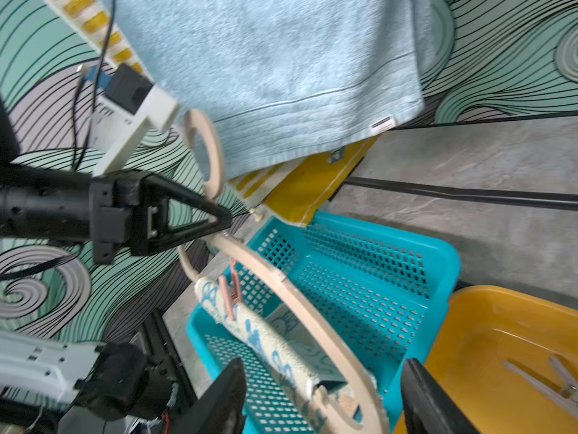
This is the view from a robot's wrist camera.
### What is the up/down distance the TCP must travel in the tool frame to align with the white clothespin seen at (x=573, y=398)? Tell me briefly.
That's 14.4cm down, gripper frame.

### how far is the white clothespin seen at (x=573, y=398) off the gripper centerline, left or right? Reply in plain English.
22.6cm right to line up with the white clothespin seen at (x=573, y=398).

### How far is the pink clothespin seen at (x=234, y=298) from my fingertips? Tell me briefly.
Looks like 24.9cm.

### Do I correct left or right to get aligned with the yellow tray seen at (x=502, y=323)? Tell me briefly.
It's right for the yellow tray.

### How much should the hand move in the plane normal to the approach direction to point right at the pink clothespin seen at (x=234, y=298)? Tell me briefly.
Go 10.6cm left and 12.8cm down.

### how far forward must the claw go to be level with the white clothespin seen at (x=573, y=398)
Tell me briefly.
Around 8.1cm to go.

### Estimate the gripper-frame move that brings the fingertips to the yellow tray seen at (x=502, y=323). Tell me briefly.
It's 20.4cm right, 13.3cm down and 15.3cm forward in the gripper's frame.

